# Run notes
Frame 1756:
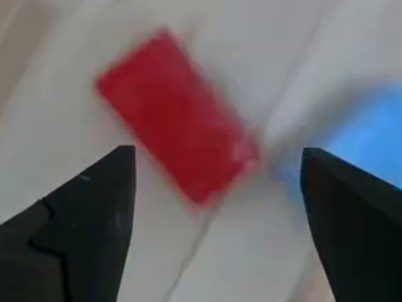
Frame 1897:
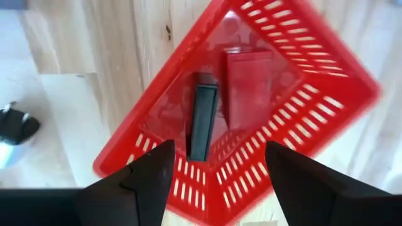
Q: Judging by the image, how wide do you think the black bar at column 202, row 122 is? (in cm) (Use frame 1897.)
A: About 1.5 cm
